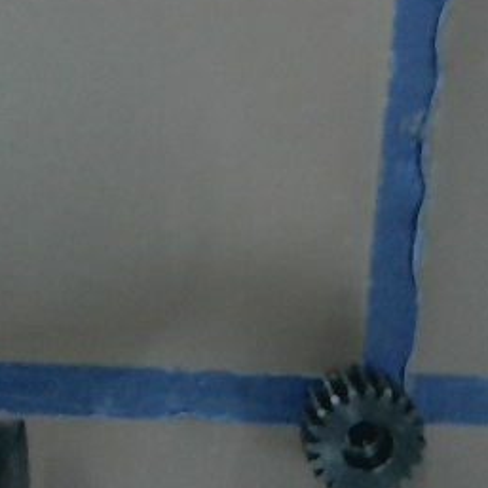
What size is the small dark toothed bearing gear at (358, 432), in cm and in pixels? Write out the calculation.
True size ≈ 2.3 cm
Opposite edges: (313, 387), (403, 477)
Size in pixels = √((403 - 313)² + (477 - 387)²) = 127 px
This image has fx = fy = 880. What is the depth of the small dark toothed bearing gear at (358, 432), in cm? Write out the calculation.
Depth = focal length · true size / size in pixels = 880 · 2.3 / 127 = 15.9 cm
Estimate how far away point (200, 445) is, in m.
0.168
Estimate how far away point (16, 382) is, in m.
0.164
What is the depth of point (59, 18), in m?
0.157
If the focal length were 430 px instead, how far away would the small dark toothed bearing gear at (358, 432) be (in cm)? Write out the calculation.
Depth = focal length · true size / size in pixels = 430 · 2.3 / 127 = 7.8 cm
